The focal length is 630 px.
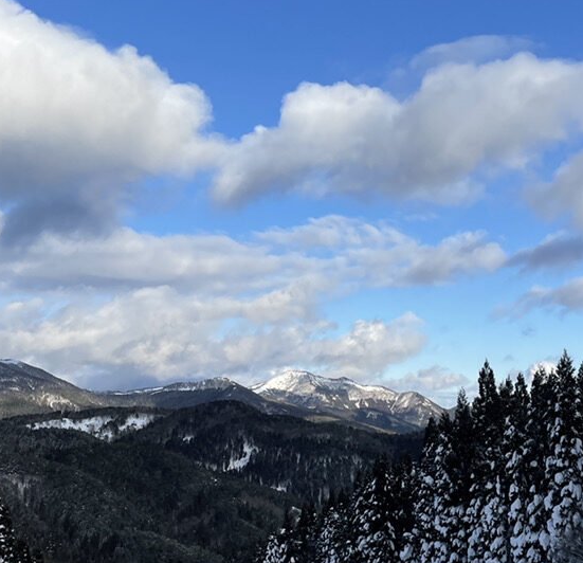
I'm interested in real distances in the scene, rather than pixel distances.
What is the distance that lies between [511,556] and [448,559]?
6.71 metres

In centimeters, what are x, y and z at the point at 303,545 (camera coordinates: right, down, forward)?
(121, 2753, 6370)

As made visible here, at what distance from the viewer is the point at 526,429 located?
36756 mm

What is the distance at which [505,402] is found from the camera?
160ft

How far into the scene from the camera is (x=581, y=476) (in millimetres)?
31567

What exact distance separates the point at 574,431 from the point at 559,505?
4.28 m

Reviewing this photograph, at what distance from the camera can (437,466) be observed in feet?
153

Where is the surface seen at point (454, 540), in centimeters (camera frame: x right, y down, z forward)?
(1099, 1745, 4047)

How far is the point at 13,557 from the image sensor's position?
44059 mm

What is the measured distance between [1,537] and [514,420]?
111 ft

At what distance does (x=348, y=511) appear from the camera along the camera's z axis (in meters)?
58.2

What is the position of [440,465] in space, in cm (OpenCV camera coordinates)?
(1141, 1402, 4633)

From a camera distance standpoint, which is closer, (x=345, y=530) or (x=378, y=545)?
(x=378, y=545)

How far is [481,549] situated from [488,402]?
13773 millimetres

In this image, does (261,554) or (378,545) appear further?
(261,554)

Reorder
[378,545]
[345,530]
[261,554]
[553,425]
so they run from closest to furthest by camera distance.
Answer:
[553,425] → [378,545] → [345,530] → [261,554]

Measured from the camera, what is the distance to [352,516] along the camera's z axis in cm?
5381

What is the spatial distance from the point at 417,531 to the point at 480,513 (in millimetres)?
8692

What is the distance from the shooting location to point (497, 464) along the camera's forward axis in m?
37.9

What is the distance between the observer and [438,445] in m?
47.6

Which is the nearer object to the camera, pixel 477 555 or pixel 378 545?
pixel 477 555

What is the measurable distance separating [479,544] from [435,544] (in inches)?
201

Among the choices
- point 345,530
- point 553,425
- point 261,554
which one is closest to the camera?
point 553,425
